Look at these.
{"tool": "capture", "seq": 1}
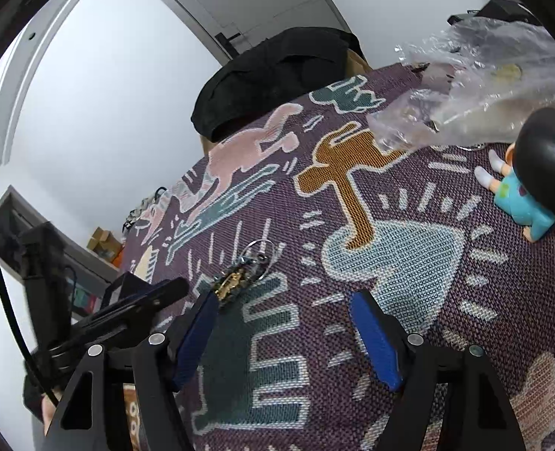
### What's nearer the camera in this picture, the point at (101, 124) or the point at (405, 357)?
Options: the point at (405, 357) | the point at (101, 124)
the point at (405, 357)

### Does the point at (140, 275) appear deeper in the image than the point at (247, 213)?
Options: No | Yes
Yes

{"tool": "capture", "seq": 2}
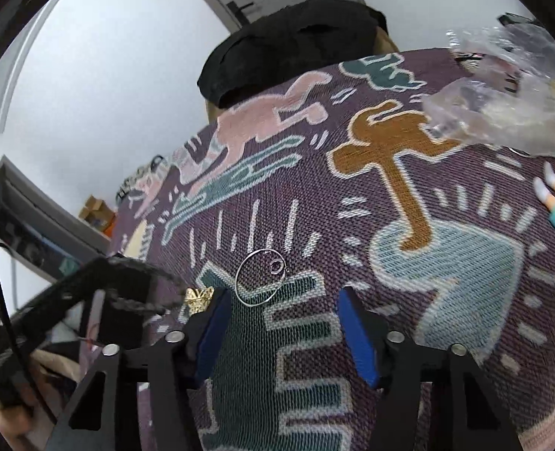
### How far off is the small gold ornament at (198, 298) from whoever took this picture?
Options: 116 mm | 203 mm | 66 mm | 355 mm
203 mm

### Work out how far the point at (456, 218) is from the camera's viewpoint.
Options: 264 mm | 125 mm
125 mm

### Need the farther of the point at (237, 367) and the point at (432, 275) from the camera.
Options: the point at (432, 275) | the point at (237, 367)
the point at (237, 367)

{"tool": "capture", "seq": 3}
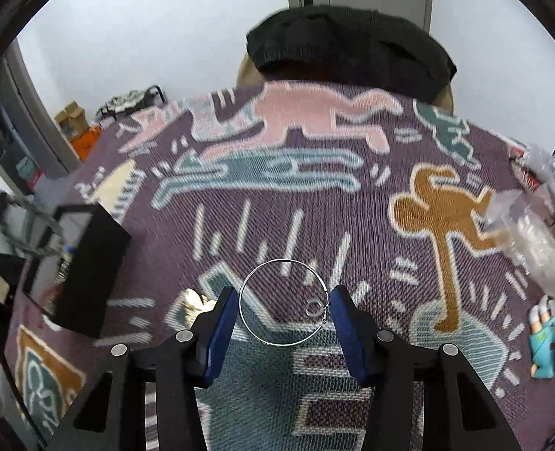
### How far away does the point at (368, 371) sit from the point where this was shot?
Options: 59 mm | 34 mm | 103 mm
59 mm

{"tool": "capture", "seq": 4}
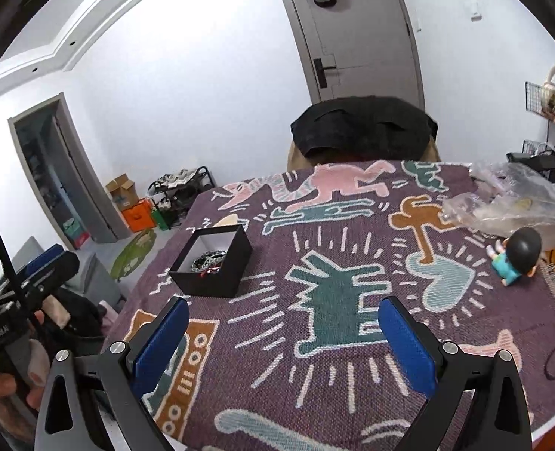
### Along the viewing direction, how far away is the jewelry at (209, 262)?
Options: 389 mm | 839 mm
389 mm

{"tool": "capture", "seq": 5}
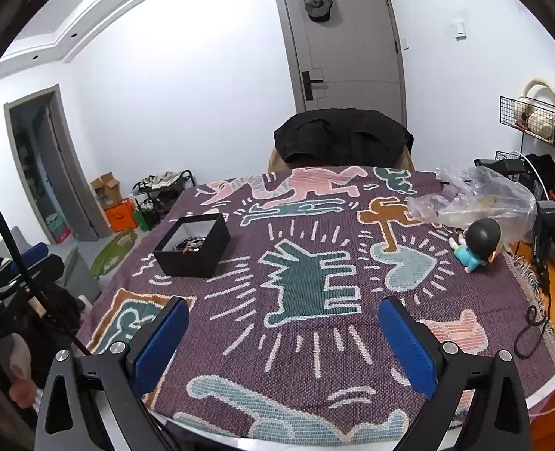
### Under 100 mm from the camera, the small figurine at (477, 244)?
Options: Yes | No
No

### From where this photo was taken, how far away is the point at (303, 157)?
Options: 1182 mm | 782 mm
782 mm

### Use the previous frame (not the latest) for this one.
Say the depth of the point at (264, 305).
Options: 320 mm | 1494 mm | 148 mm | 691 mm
320 mm

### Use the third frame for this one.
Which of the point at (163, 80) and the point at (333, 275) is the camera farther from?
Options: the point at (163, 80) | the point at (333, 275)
the point at (163, 80)

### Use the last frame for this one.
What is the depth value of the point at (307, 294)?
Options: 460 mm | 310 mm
310 mm

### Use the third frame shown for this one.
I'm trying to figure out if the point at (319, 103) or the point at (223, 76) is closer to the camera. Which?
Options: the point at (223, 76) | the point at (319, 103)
the point at (319, 103)

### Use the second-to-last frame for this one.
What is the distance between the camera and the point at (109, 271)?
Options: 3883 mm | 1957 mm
1957 mm

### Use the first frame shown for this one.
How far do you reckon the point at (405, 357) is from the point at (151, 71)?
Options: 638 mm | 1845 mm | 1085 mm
1845 mm

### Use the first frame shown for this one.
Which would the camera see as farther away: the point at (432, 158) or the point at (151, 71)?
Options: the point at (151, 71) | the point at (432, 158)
the point at (151, 71)

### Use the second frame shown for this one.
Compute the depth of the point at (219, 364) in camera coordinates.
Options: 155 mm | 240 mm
155 mm

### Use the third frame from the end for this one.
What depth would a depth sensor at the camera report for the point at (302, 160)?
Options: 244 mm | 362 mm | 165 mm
244 mm

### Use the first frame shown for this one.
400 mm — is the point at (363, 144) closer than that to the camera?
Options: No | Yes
Yes

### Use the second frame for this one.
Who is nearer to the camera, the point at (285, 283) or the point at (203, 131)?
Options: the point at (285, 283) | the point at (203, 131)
the point at (285, 283)

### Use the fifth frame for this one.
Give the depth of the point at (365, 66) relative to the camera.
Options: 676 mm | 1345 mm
1345 mm

